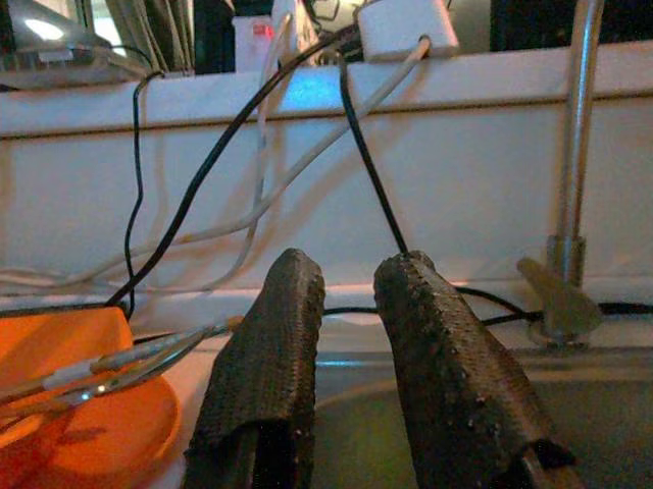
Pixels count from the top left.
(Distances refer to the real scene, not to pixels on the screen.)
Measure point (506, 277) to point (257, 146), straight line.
25.0 cm
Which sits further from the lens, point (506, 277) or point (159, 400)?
point (506, 277)
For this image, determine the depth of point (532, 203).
35.1 cm
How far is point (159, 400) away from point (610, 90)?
41.3 cm
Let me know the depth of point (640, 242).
37.0 cm
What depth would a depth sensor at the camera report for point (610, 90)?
32.6 cm
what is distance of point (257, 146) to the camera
34.3 cm
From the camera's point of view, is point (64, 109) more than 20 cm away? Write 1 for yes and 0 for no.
1
